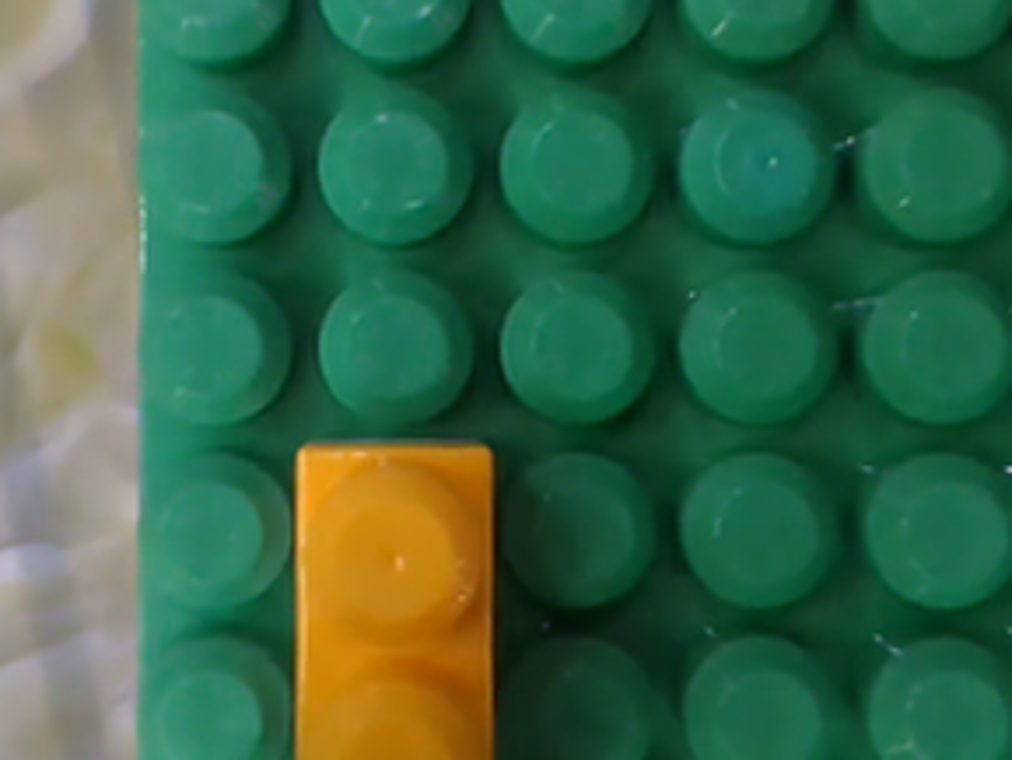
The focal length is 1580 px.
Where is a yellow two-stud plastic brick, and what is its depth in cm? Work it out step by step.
Pixel: (393, 502)
Edge pixels: (299, 649), (491, 649)
Size in pixels = 491 - 299 = 192 px
Real size: about 2.1 cm
Depth = focal length * real size / size in pixels = 1580 * 2.1 / 192 = 17.3 cm
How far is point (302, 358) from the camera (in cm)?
22.1
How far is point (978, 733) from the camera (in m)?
0.214
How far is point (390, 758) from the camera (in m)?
0.166
